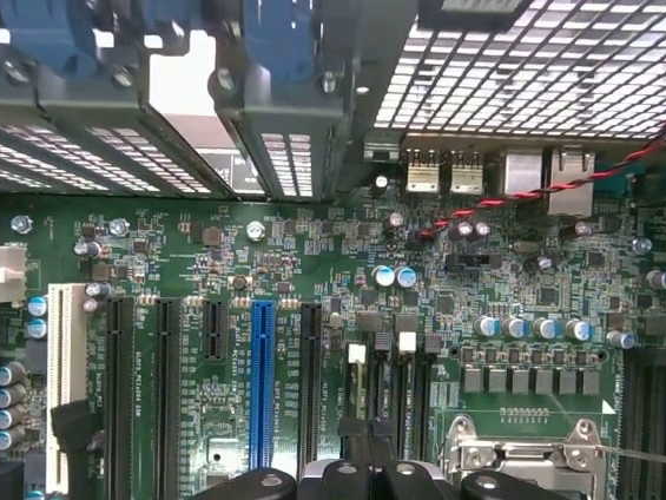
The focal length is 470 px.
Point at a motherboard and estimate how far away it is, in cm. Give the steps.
Position in the image: (224, 329)
Opposite edges: (22, 375), (624, 375)
Apparent size = 624 - 22 = 602 px
Actual size: about 26.5 cm
Distance = focal length * actual size / apparent size = 470 * 26.5 / 602 = 20.7 cm
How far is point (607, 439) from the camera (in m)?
0.207
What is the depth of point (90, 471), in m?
0.201
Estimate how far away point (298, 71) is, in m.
0.087
